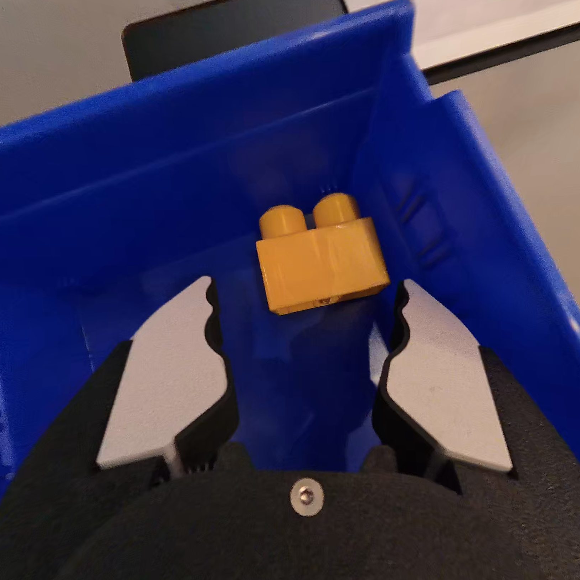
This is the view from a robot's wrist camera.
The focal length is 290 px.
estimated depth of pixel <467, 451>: 57 millimeters
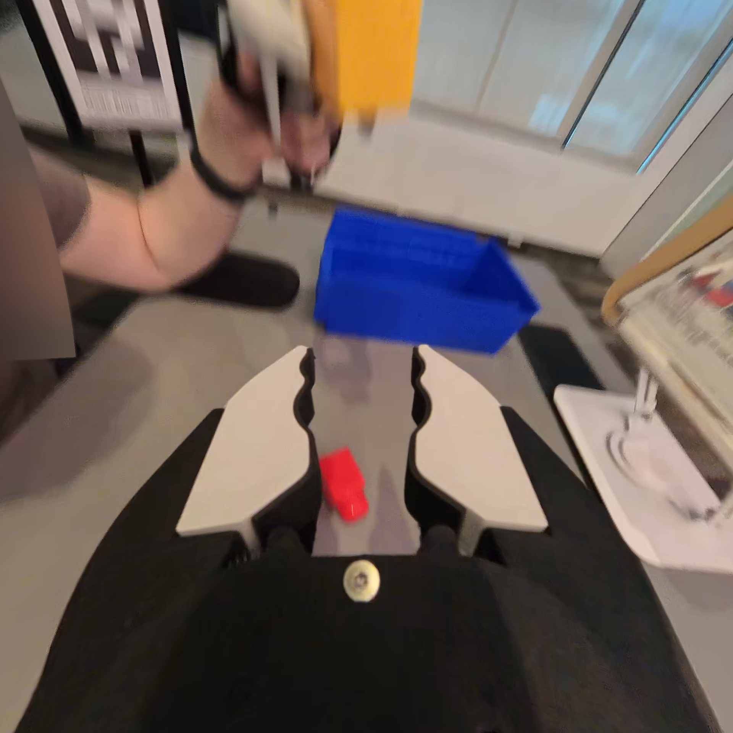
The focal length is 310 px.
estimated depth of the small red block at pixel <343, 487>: 266 millimeters
